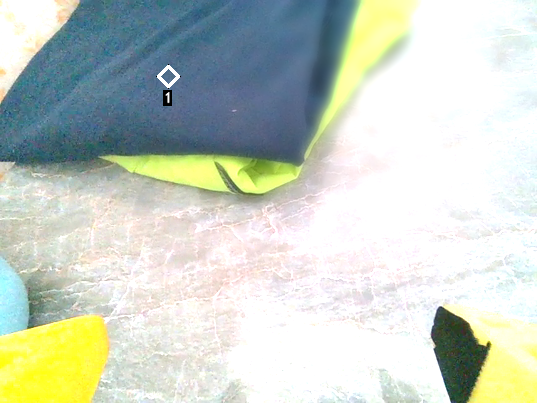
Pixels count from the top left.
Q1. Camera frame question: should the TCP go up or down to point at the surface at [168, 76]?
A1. Up.

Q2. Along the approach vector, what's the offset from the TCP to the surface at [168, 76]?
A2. About 5.8 inches.

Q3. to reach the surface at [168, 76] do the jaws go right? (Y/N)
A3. N.

